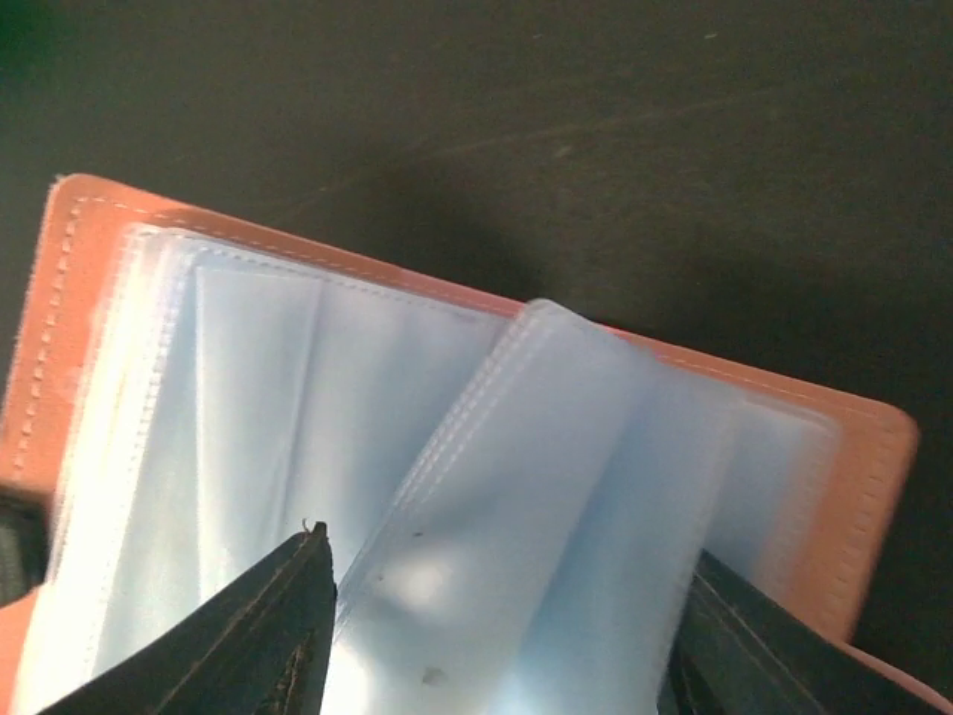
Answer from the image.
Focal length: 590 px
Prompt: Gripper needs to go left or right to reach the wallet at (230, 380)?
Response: left

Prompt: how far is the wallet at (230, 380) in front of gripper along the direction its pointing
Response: 0.016m

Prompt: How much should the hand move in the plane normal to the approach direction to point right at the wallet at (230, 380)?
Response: left 0.044m; up 0.025m

